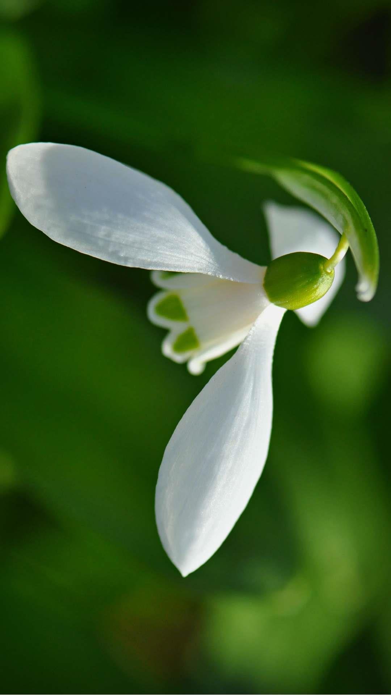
- What distance is there between the curved white petal seen at (218, 450) and the inner petal segment seen at (203, 314)?
- 0.015 metres
- Camera distance of pixel (111, 323)?
Options: 0.120 metres | 0.039 metres | 0.069 metres
- 0.120 metres
- Tell me: pixel (201, 580) or the curved white petal seen at (218, 450), which is nearer the camera?
Options: pixel (201, 580) | the curved white petal seen at (218, 450)
- the curved white petal seen at (218, 450)
